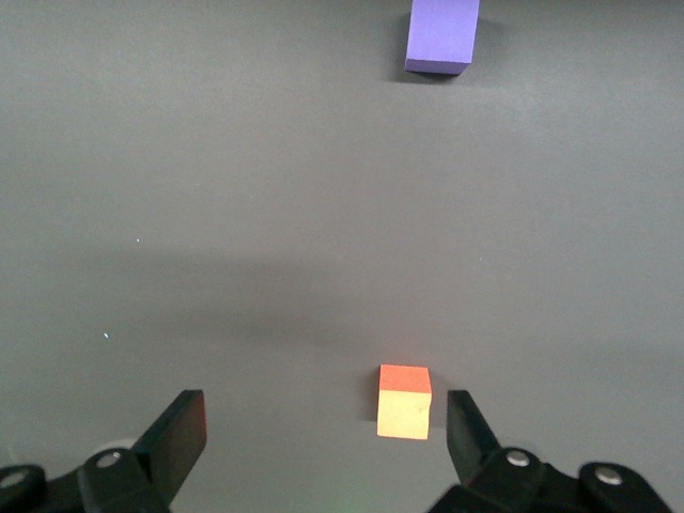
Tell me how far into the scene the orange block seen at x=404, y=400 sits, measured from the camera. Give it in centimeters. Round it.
47cm

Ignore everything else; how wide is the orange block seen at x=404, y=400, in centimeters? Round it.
6cm

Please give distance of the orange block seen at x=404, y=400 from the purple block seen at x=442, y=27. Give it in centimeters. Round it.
39cm

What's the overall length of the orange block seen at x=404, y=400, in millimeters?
82mm

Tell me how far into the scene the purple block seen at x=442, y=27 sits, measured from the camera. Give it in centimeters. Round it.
38cm

